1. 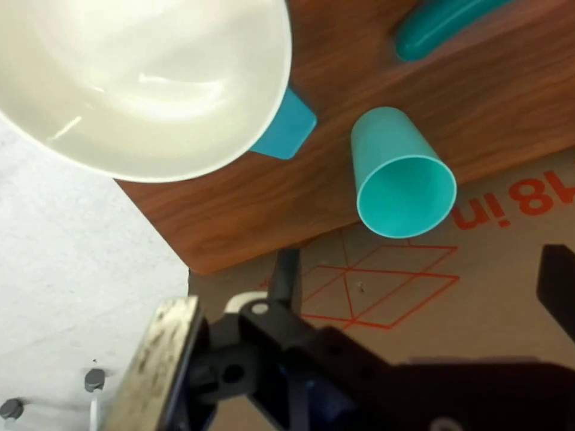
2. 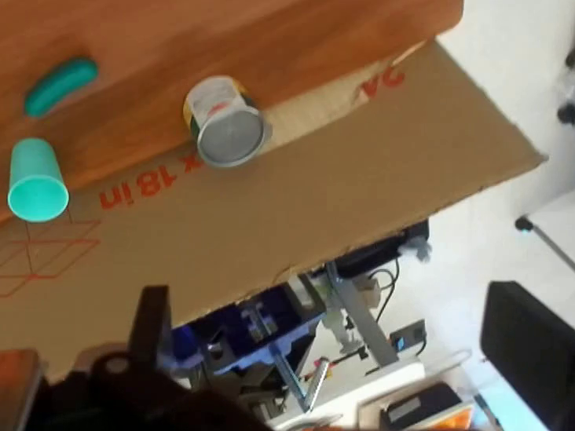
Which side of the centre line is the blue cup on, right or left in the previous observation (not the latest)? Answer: right
